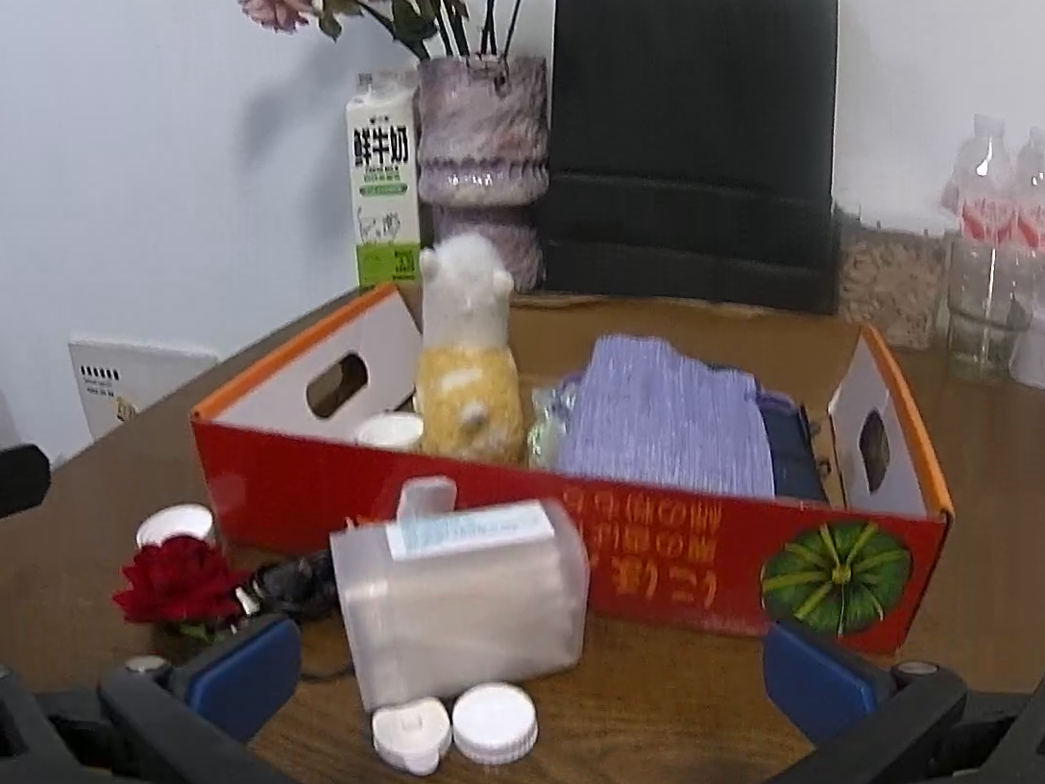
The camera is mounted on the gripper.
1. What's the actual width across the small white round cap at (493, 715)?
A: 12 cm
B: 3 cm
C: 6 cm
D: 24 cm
B
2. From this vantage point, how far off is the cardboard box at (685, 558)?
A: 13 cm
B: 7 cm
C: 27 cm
C
